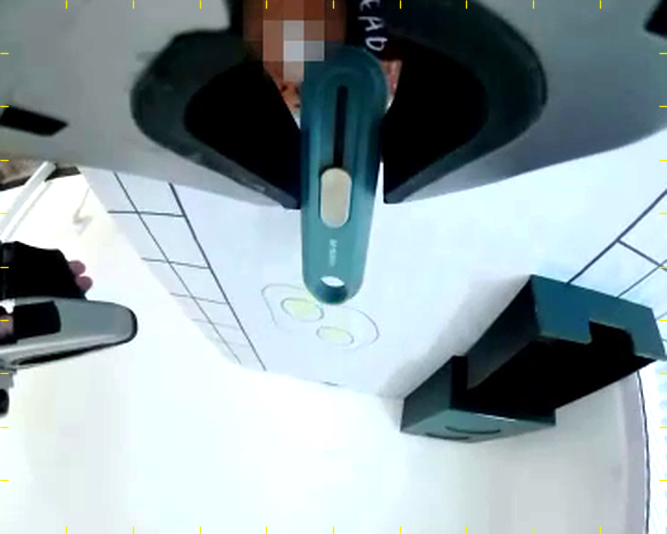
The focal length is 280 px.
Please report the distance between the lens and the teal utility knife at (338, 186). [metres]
About 0.108 m.
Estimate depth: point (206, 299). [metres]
About 0.321 m.
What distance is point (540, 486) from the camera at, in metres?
About 0.292 m.
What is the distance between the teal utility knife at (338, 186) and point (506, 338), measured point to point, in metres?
About 0.181 m.
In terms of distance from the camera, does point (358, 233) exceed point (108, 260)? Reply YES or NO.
NO.
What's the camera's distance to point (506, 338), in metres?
About 0.194 m.
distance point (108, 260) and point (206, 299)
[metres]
About 0.611 m.
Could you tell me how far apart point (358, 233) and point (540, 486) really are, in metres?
About 0.514 m.
